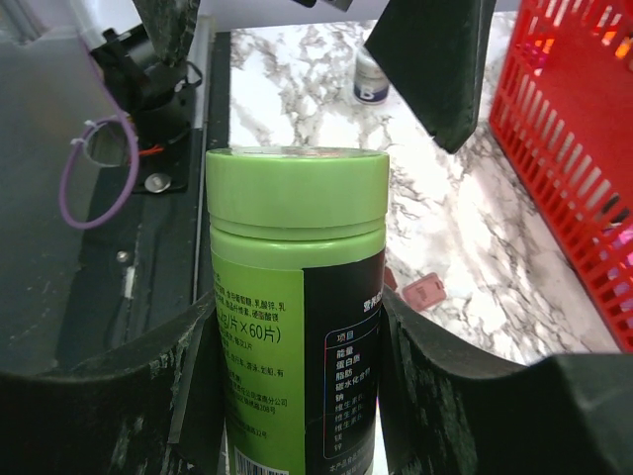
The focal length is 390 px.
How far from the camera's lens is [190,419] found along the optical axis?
0.090 metres

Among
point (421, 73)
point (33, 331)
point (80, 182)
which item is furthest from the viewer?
point (80, 182)

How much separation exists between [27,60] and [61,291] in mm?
438

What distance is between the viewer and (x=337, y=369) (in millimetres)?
99

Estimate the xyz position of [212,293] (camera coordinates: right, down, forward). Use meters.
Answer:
(-0.036, 0.018, 0.130)

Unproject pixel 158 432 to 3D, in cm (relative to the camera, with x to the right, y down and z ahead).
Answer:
(-3.0, 3.7, 7.3)

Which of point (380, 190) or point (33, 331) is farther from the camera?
point (33, 331)

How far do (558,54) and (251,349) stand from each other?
406mm

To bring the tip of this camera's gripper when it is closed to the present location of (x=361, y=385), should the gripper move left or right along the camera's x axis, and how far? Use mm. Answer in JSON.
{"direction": "right", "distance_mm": 18}

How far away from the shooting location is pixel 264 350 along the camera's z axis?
96 mm

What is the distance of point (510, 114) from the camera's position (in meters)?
0.460

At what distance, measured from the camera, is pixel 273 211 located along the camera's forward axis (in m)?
0.087

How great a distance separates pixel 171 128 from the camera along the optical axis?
1.592 feet

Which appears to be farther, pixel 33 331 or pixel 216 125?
pixel 216 125

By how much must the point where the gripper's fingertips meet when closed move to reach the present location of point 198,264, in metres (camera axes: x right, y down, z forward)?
(-0.125, 0.008, 0.271)

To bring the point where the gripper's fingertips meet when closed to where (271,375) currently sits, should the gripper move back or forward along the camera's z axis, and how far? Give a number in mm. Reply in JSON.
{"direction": "back", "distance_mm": 51}

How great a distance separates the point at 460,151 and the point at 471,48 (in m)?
0.403

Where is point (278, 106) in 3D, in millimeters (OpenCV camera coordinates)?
(-58, -188, 549)

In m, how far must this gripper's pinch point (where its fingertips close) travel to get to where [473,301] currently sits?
0.295

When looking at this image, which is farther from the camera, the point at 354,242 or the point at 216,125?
the point at 216,125

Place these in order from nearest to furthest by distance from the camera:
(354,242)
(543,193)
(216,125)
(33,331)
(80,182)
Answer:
(354,242), (33,331), (543,193), (80,182), (216,125)

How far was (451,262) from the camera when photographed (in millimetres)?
415

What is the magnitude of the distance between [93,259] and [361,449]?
399 mm

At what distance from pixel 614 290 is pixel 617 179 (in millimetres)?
105

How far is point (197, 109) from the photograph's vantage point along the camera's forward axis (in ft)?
1.782

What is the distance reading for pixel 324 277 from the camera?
92 mm

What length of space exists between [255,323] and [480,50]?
11.1 cm
